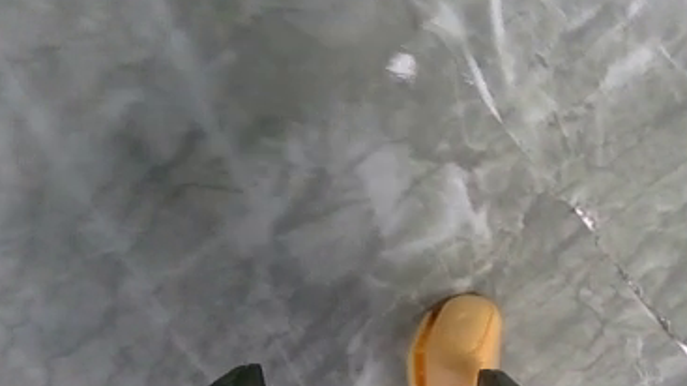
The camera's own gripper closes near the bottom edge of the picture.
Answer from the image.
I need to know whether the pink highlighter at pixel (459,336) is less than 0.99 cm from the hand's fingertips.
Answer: Nope.
